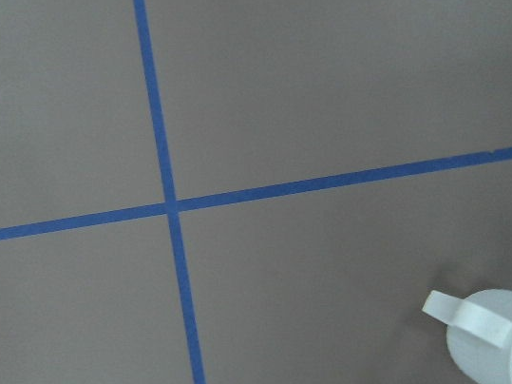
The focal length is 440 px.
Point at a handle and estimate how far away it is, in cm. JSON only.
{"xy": [462, 314], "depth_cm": 30.9}
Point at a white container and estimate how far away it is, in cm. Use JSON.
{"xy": [481, 319], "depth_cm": 30.0}
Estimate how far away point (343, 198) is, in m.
0.369
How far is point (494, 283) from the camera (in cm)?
35.5
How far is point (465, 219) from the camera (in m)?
0.360
